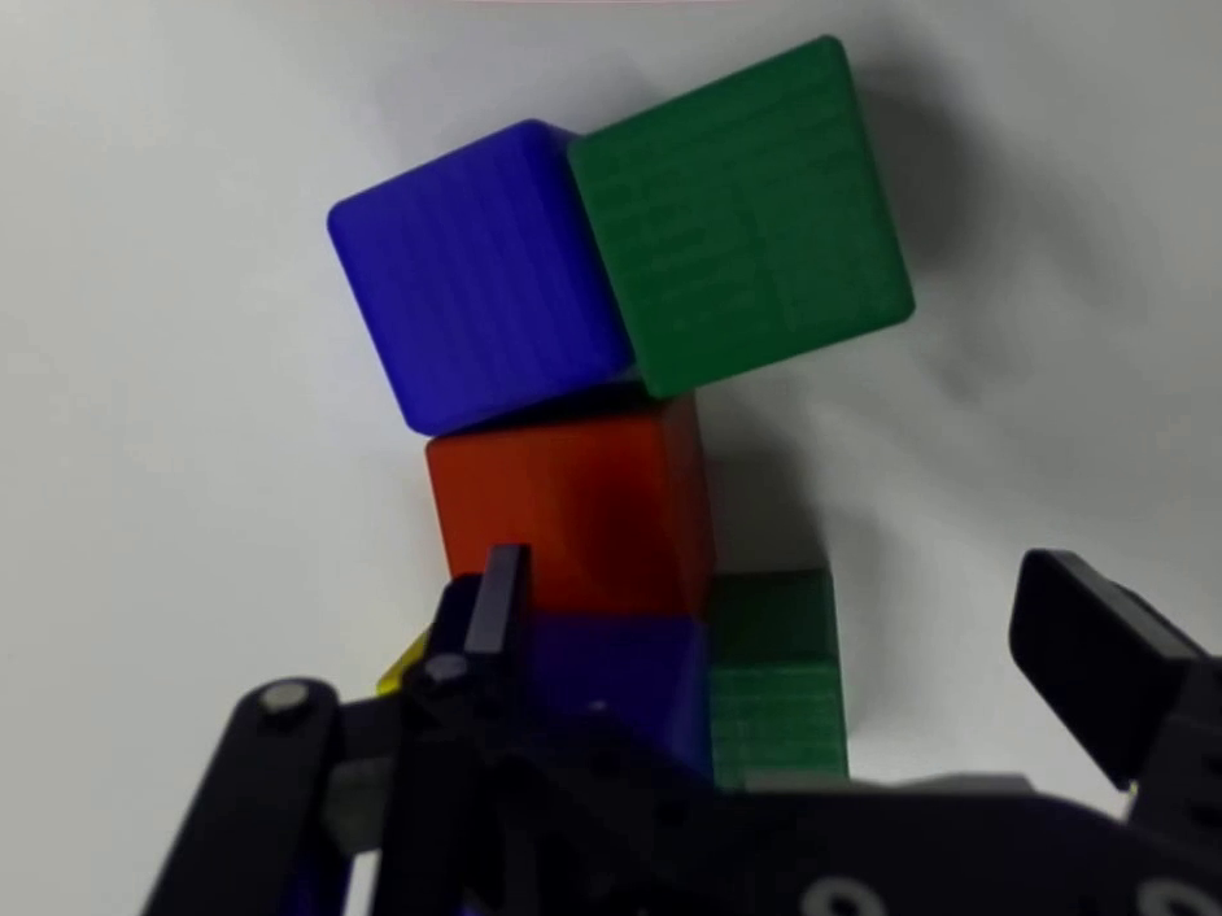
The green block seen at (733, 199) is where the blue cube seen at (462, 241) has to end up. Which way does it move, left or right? Right.
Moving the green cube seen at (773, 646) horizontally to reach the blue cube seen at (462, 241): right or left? Left.
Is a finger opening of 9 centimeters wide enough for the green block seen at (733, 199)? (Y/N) Y.
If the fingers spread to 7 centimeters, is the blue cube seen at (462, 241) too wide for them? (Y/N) N.
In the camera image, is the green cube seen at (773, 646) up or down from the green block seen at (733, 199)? Down.
